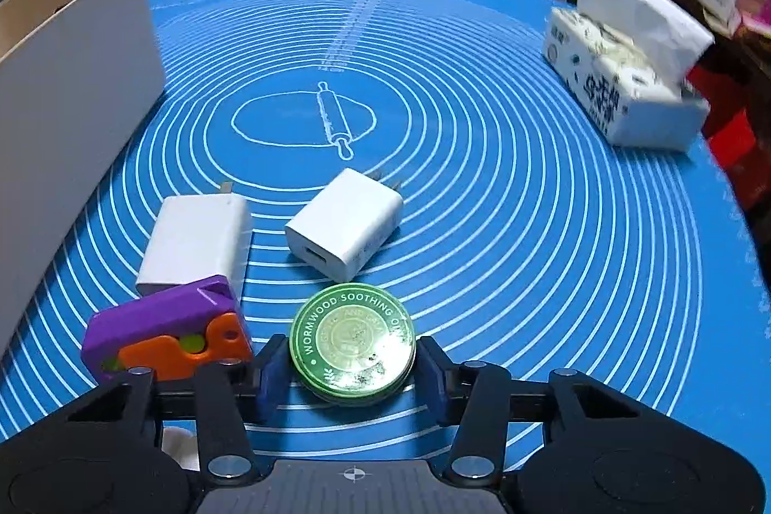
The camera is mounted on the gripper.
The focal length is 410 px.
Operator: How much is the width of the round green tin located at (x=351, y=345)? Use m. Tell me briefly.
Robot: About 0.041 metres.
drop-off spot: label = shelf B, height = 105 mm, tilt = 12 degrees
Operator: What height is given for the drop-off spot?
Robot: 105 mm
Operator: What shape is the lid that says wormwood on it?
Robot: The lid is round.
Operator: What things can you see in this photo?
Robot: There is a green tin, two white chargers, a purple and orange object, a pack of tissues, part of a box and a black gripper.
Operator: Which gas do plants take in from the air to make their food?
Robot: Carbon dioxide
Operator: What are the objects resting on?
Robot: They are resting on a blue mat printed with white rings and a rolling pin.
